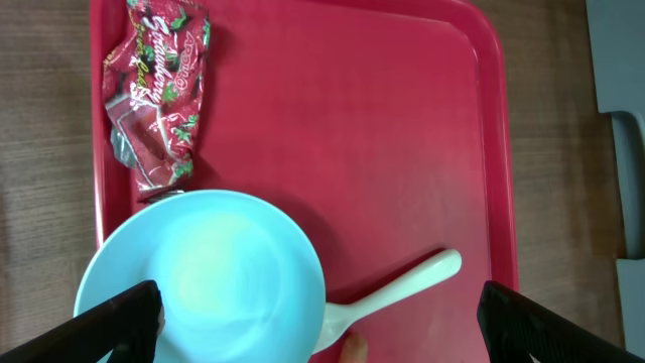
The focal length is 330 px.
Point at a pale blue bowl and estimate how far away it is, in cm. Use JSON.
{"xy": [225, 252], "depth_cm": 20.9}
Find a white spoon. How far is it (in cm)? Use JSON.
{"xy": [437, 268], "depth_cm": 25.2}
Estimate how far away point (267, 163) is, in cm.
22.3
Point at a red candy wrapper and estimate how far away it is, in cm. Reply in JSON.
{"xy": [155, 65], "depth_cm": 19.2}
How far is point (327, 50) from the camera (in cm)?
24.1
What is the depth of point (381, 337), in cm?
24.5
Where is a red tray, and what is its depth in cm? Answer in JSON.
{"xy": [355, 130], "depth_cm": 24.6}
